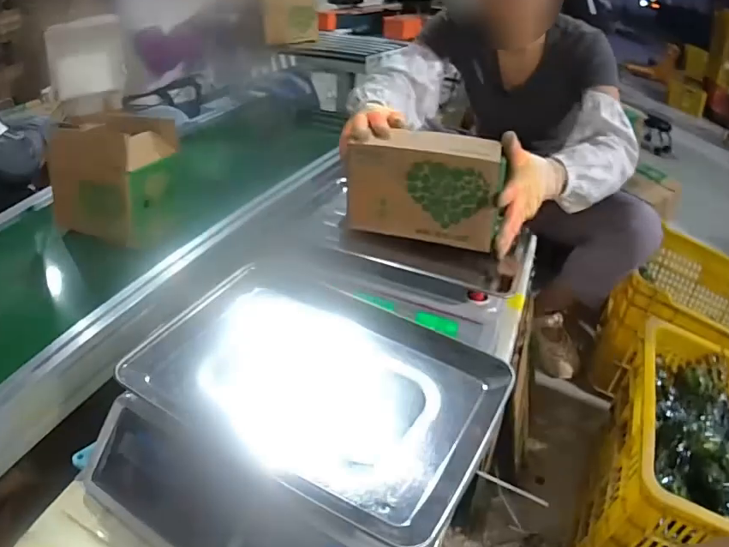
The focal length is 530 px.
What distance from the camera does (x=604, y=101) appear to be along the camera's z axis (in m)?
0.895

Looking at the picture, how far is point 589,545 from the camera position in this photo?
69.4cm

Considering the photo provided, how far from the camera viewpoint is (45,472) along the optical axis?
0.793 metres

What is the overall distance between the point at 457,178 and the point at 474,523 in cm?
57.3

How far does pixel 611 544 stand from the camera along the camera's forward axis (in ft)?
2.101

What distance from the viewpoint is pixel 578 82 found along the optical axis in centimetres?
93.6

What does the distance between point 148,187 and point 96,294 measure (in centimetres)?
22.1

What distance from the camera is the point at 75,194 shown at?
0.755 m

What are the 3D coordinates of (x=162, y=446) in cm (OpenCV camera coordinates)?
(-18.3, 15.6, 43.7)

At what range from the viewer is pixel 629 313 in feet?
3.311

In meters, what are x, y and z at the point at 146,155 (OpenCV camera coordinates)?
(-0.324, -0.188, 0.744)

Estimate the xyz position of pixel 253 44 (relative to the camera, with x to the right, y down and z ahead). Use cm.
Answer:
(-27.6, -62.9, 131.3)

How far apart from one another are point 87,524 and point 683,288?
149.0 cm

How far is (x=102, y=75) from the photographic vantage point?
2.097m

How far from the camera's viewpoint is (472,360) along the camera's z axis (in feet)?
1.726
